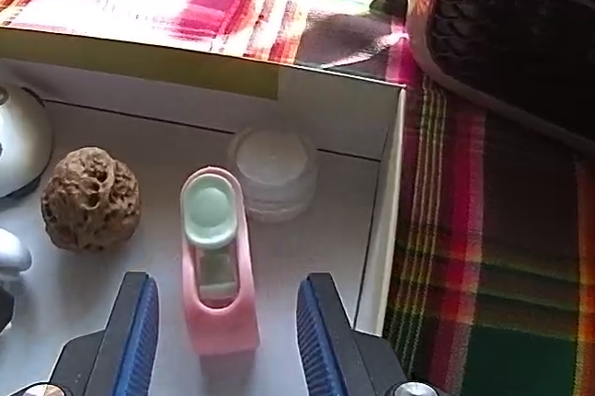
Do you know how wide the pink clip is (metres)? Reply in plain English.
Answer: Probably around 0.017 metres.
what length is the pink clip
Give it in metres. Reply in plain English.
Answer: That's around 0.050 metres.
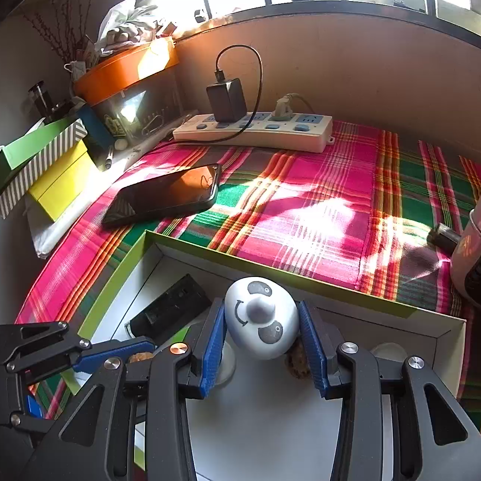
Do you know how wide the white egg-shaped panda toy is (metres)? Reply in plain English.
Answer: Probably around 0.035 metres.
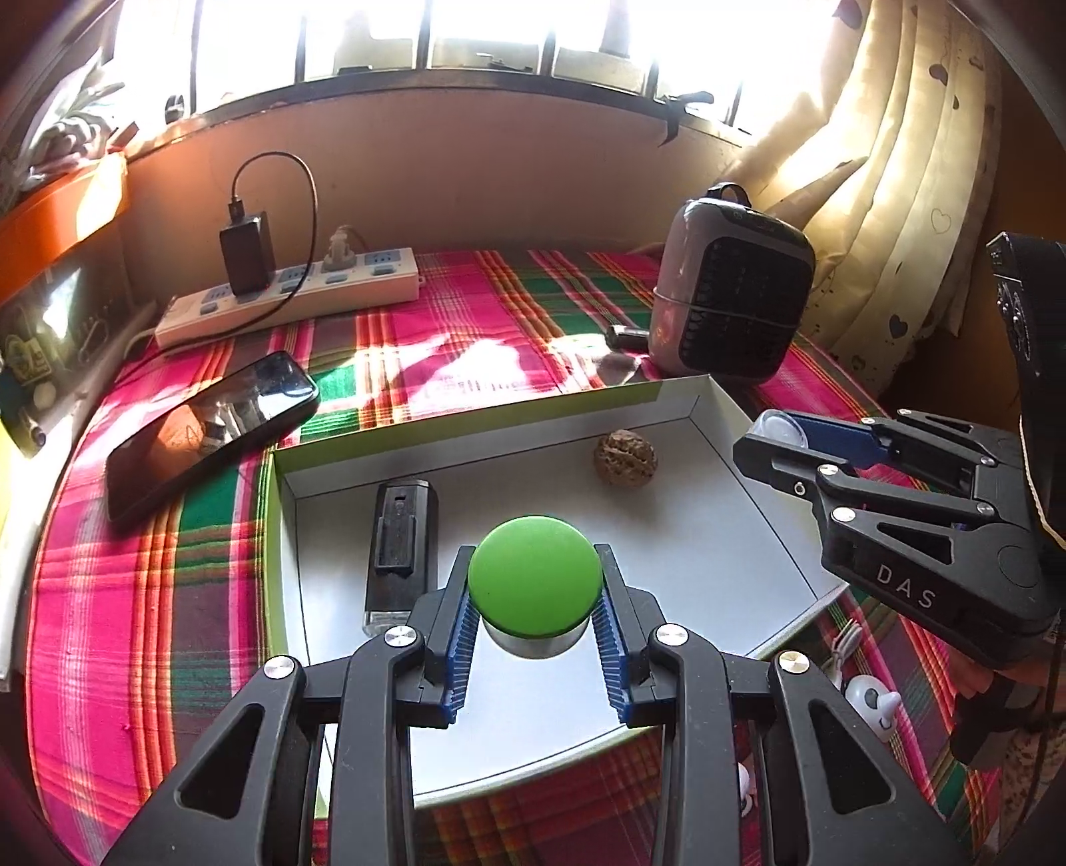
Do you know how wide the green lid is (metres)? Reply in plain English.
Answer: Probably around 0.033 metres.
